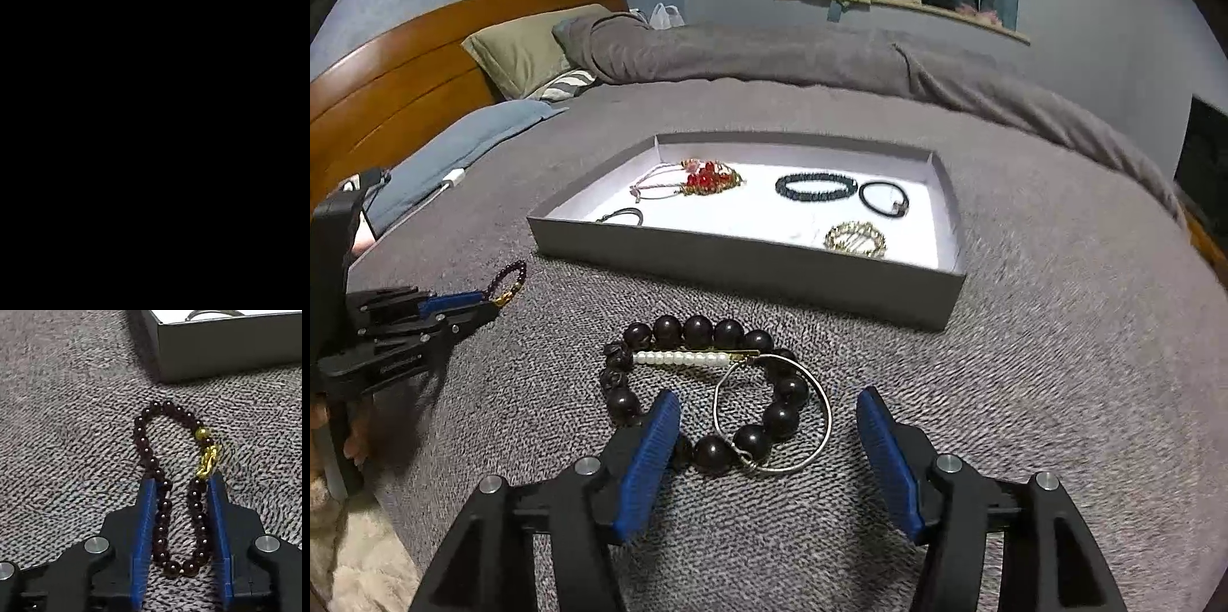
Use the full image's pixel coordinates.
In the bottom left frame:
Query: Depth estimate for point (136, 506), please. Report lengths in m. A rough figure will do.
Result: About 0.10 m.
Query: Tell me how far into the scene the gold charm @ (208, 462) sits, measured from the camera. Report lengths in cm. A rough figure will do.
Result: 13 cm or so.
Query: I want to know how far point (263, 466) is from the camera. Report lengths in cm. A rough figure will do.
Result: Approximately 12 cm.
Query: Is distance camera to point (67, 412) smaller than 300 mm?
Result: Yep
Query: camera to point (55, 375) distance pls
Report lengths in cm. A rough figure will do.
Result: Point (55, 375) sits about 17 cm away.
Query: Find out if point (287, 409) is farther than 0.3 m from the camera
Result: Nope
